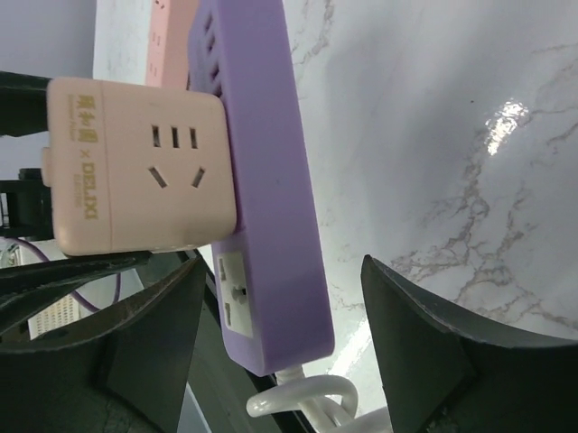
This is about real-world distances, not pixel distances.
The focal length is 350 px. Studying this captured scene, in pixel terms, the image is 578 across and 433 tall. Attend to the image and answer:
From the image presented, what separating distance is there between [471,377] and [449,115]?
0.428 ft

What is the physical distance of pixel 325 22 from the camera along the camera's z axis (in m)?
0.210

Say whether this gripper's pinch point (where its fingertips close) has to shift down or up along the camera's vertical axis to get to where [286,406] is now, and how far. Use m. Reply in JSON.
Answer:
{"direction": "down", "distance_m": 0.050}

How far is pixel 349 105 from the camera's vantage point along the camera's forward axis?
202mm

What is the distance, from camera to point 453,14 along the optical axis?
15.4cm

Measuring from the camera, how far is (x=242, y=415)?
31.9 cm

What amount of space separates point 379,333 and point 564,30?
0.127 meters

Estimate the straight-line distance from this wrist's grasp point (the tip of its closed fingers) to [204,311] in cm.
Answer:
24.1

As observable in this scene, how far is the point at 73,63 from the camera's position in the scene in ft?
2.110

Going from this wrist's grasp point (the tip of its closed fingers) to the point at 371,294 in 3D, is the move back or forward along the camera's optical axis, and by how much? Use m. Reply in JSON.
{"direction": "back", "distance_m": 0.018}

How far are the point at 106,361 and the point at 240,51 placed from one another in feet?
0.376

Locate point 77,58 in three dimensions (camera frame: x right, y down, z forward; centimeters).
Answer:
(-38.6, -29.2, 64.1)

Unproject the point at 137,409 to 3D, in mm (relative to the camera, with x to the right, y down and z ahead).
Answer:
(-35, 45, 82)

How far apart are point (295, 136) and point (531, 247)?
0.341 feet

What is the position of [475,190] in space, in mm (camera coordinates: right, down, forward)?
(83, -12, 154)

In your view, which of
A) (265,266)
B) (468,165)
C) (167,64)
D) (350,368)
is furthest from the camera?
(167,64)

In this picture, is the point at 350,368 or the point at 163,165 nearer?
the point at 163,165

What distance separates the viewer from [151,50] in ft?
1.090

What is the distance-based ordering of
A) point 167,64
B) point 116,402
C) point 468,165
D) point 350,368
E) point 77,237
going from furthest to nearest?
point 167,64 → point 350,368 → point 468,165 → point 77,237 → point 116,402

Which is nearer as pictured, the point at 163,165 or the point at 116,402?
the point at 116,402

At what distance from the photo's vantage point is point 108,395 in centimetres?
6.9

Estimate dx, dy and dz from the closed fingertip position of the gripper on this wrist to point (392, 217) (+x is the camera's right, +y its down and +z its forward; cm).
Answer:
(5.8, -2.0, 3.8)

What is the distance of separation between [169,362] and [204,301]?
0.268 meters

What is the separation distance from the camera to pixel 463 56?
15.3cm

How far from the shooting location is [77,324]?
3.27 inches

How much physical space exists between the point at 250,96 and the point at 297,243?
0.058 m
